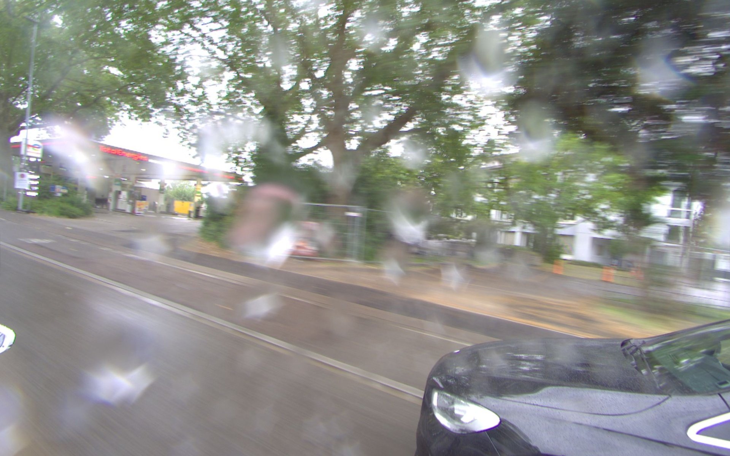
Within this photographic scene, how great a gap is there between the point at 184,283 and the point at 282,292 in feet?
6.84

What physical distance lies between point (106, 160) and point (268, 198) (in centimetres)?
3350

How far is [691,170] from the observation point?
25.9 feet

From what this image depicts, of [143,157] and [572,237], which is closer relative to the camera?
[143,157]

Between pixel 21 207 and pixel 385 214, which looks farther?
pixel 21 207

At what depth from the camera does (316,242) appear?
13175mm

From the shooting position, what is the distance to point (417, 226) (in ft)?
129

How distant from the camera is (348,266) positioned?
40.7 ft

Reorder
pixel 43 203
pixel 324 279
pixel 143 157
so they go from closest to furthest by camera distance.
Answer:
pixel 324 279 < pixel 43 203 < pixel 143 157

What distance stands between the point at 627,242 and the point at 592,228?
32780 millimetres

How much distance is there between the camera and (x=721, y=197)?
25.5 ft

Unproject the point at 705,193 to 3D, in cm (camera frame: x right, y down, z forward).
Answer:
(711, -90, 788)

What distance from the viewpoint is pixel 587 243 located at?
37.7m

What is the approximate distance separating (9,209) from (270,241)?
18.4m

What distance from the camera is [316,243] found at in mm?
13166

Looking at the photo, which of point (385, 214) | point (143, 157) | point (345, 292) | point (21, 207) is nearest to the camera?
point (345, 292)

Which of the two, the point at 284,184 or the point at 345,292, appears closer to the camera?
the point at 345,292

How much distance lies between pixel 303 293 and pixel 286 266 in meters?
4.26

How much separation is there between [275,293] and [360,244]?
5379 mm

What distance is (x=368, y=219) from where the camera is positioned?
1521cm

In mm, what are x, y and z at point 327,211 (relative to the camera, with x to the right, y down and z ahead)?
(-1518, -998, 14482)

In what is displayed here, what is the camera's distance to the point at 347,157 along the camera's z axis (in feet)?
48.4

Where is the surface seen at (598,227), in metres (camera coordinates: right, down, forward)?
(19.07, -0.89, 30.83)
